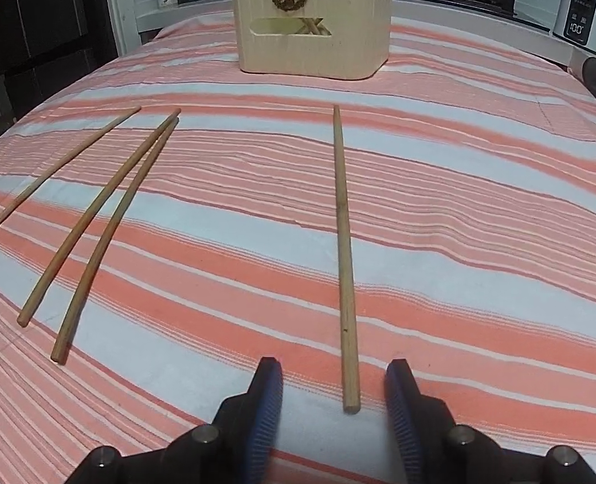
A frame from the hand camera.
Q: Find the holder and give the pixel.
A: (313, 27)
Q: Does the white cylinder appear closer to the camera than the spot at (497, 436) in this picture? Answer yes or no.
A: not in frame
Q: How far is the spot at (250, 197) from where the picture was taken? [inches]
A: ~8 inches
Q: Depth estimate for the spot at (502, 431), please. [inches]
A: ~4 inches
